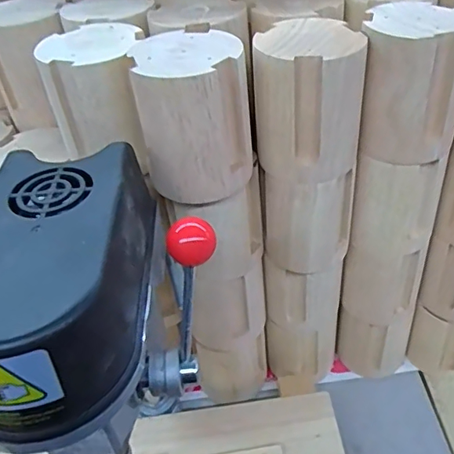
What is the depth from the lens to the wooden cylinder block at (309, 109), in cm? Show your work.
Opposite edges: (309, 17), (309, 181)
Actual size parallel to the image plane ≈ 12.2 cm
Size in pixels = 181 - 17 = 164 px
Focal length ≈ 500 px
Depth = focal length · actual size / size in pixels = 500 · 12.2 / 164 = 37.2 cm
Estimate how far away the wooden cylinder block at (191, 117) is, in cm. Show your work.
Opposite edges: (184, 31), (198, 205)
Actual size parallel to the image plane ≈ 12.4 cm
Size in pixels = √((198 - 184)² + (205 - 31)²) = 175 px
Depth = focal length · actual size / size in pixels = 500 · 12.4 / 175 = 35.4 cm
